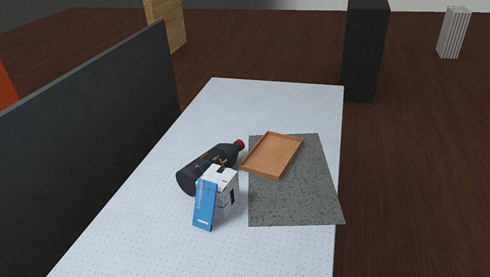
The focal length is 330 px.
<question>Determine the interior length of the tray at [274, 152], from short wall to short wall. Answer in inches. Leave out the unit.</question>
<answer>6.7</answer>
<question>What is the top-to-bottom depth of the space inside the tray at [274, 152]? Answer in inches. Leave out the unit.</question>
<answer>0.5</answer>
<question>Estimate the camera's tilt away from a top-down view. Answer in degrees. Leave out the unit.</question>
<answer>56</answer>
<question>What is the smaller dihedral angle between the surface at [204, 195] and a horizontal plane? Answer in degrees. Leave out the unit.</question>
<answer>65</answer>
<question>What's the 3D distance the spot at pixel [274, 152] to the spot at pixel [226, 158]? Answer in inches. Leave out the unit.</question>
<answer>6.1</answer>
